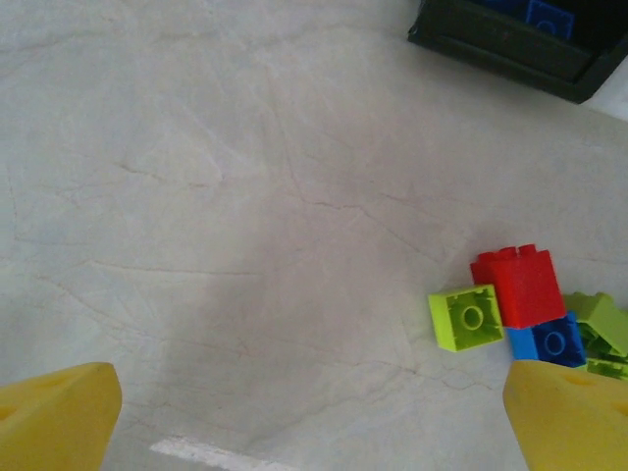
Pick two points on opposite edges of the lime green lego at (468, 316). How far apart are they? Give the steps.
True size ≈ 3.6 cm
Edges: (434, 324), (498, 311)
Apparent size = √((498 - 434)² + (324 - 311)²) = 65 px
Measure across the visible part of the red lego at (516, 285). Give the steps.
True size ≈ 4.4 cm
Edges: (506, 248), (528, 325)
Apparent size = √((528 - 506)² + (325 - 248)²) = 80 px
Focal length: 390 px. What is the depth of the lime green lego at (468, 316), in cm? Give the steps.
Distance = focal length × true size / apparent size = 390 × 3.6 / 65 = 21.6 cm
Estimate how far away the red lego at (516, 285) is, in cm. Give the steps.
Distance = focal length × true size / apparent size = 390 × 4.4 / 80 = 21.5 cm
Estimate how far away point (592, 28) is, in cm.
22.6
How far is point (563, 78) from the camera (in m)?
0.229
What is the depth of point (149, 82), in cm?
21.9
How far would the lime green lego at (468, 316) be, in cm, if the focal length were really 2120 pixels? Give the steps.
Distance = focal length × true size / apparent size = 2120 × 3.6 / 65 = 117.4 cm
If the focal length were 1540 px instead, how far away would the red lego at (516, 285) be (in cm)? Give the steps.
Distance = focal length × true size / apparent size = 1540 × 4.4 / 80 = 84.7 cm
